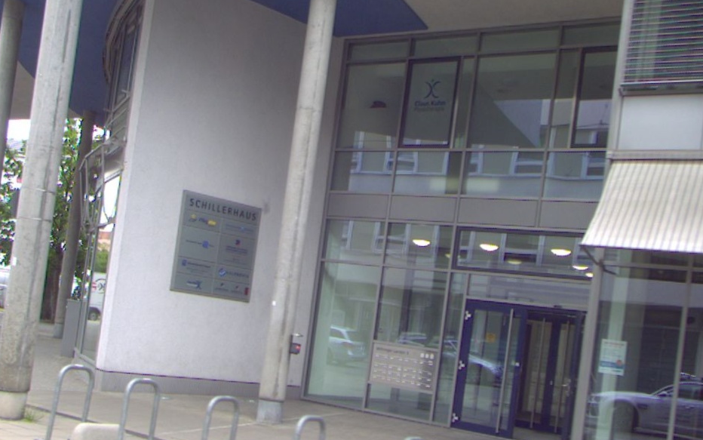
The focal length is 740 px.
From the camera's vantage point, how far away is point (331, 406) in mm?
14057

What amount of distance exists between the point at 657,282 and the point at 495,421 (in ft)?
15.3

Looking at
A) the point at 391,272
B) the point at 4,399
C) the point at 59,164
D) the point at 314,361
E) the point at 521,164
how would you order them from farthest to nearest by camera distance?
the point at 391,272
the point at 314,361
the point at 521,164
the point at 59,164
the point at 4,399

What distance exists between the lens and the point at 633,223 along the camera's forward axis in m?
8.65

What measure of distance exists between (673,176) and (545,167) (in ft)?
12.8

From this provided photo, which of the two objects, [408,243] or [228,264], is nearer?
[228,264]

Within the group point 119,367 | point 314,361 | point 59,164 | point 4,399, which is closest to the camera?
point 4,399

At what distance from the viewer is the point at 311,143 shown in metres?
11.4

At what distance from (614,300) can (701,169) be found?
6.52 feet

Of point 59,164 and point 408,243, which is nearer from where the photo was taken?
point 59,164

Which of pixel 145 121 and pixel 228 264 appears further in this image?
pixel 228 264

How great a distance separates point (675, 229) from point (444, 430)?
5.83 m

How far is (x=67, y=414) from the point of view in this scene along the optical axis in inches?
372

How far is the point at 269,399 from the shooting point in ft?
35.6

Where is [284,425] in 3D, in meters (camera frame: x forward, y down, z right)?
(10.92, 2.97, -1.00)

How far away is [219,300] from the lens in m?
13.5

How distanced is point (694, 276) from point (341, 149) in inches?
343

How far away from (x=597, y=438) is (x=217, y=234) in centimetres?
719

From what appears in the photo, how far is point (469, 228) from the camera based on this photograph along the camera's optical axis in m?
13.6

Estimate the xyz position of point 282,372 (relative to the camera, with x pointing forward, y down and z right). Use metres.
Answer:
(10.96, 2.20, -1.03)

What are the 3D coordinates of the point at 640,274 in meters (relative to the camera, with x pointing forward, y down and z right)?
(11.08, 0.78, 4.21)

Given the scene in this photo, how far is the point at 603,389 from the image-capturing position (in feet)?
32.8

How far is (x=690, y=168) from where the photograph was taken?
9.27m
